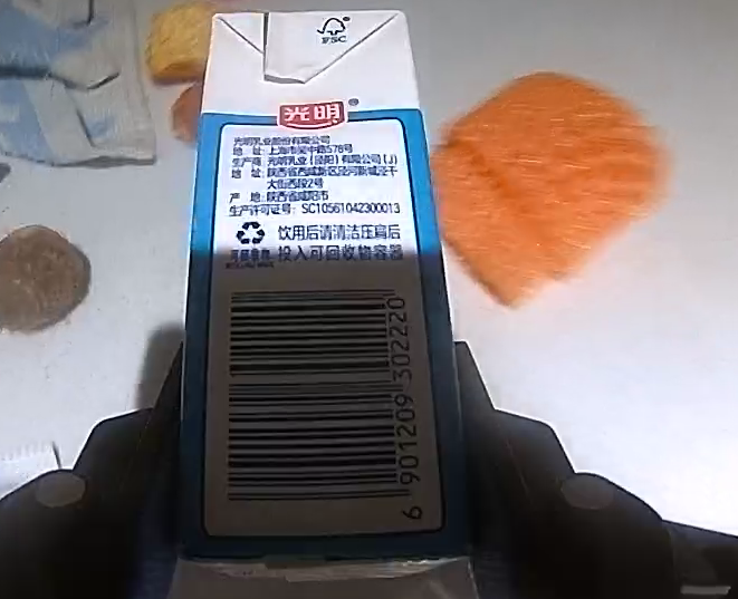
**Question:** I want to know how far point (136, 440) is from the camera. Measure in centimetres. Use a full sentence.
**Answer:** The picture puts point (136, 440) at a depth of 8.8 centimetres.

**Question:** Determine whether the brown ball near (34, 277) or point (298, 443) is closer to the camera. Use a full sentence.
**Answer:** Comparing the brown ball near (34, 277) with point (298, 443), the nearer to the camera is point (298, 443).

**Question:** camera to point (684, 97) distance pls
Measure in centimetres. Use a full sentence.
**Answer:** Seen from the camera, point (684, 97) lies at a depth of 27.1 centimetres.

**Question:** whats closer to the camera point (219, 26) or point (115, 386)
Use a full sentence.
**Answer:** Weighing point (219, 26) against point (115, 386) for camera distance, the nearer is point (219, 26).

**Question:** Tell me: point (517, 60) or point (490, 166), which is nearer the camera? Use a full sentence.
**Answer:** In the comparison between point (517, 60) and point (490, 166), the closer to the camera is point (490, 166).

**Question:** What distance separates the brown ball near (34, 277) from point (684, 97) in centimetres? Use a full sentence.
**Answer:** The actual distance between the brown ball near (34, 277) and point (684, 97) is close to 26.8 centimetres.

